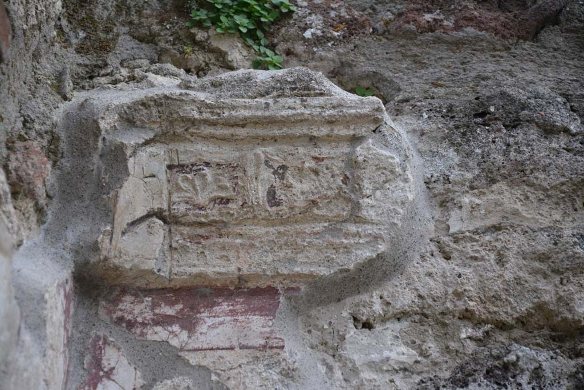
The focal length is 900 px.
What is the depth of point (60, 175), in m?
1.08
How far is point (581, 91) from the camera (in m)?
1.22
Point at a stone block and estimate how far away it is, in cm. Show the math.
Pixel: (248, 180)
Endpoints: (104, 185), (408, 171)
Span in pixels = √((408 − 104)² + (185 − 171)²) = 304 px
Actual span ≈ 37.0 cm
Distance from the camera = focal length × actual span / span in pixels = 900 × 37.0 / 304 = 109.5 cm
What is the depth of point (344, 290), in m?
1.10
